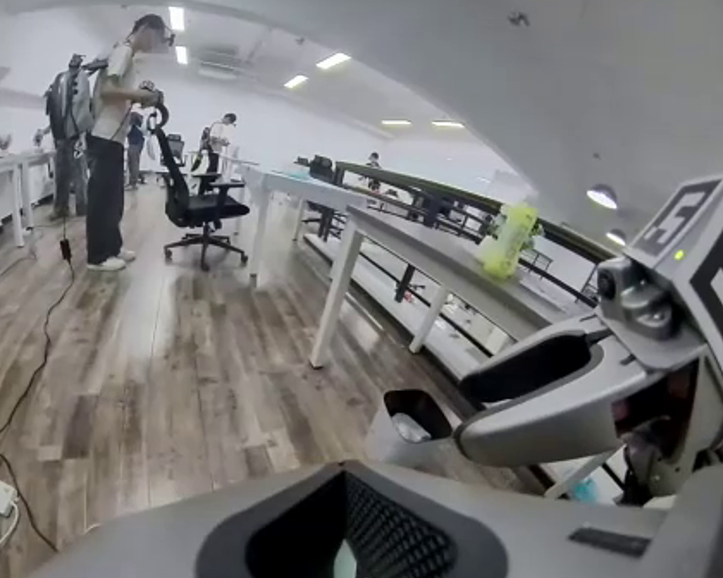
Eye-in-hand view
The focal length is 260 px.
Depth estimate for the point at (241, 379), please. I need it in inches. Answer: The point at (241, 379) sits about 37.1 in away.
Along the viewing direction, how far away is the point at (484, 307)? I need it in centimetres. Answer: I'd estimate 54.2 cm.
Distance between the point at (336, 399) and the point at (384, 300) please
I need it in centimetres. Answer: About 104.3 cm, straight-line.
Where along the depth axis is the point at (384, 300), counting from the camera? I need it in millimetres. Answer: I'd estimate 1955 mm.
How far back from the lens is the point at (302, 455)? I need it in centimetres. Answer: 74.2 cm or so.
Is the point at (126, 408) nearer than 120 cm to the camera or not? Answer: yes
